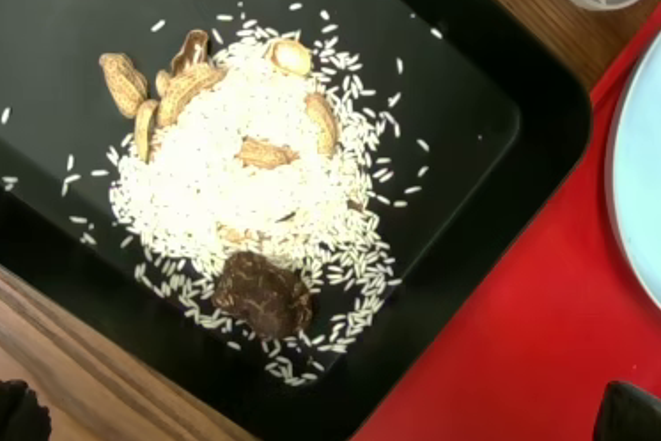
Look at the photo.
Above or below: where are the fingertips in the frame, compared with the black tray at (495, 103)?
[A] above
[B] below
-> B
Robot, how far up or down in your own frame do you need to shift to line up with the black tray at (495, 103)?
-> Up 3 millimeters.
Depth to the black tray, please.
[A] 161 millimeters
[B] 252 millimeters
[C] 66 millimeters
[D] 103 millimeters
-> B
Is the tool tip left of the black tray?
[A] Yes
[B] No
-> A
